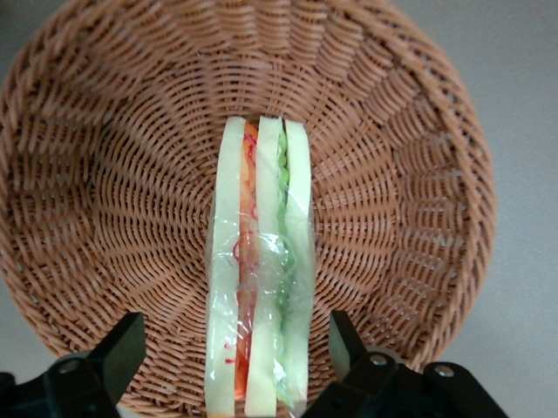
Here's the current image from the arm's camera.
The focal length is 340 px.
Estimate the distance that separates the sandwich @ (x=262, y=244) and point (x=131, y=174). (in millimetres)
123
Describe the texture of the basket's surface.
Woven brown wicker
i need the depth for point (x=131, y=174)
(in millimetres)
230
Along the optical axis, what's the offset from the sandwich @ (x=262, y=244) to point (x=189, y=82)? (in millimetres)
49
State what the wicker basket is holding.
A plastic-wrapped sandwich is in the wicker basket.
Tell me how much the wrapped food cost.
I can't tell its price from the photo.
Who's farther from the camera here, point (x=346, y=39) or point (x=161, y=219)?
point (x=161, y=219)
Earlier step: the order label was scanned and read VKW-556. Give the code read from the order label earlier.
VKW-556
